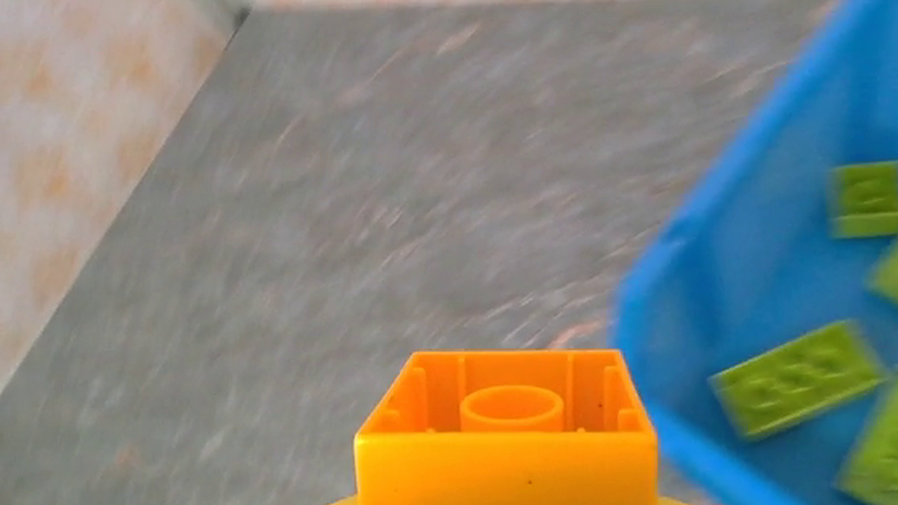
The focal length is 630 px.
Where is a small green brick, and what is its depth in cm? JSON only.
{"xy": [826, 368], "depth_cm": 28.4}
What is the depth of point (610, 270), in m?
0.371
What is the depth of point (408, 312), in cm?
40.7
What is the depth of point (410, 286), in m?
0.415
